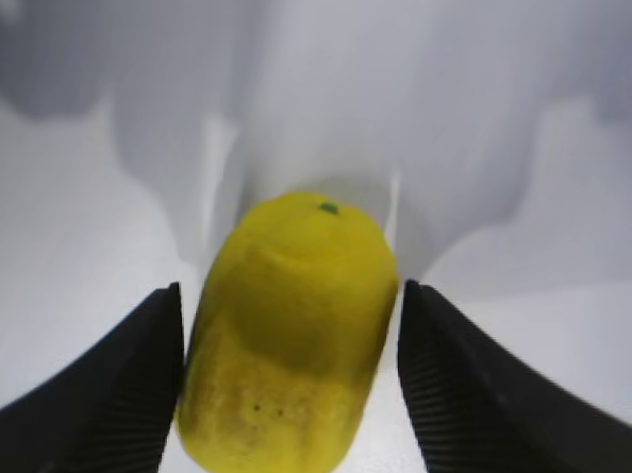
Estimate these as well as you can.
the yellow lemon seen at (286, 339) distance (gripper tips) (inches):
0.6
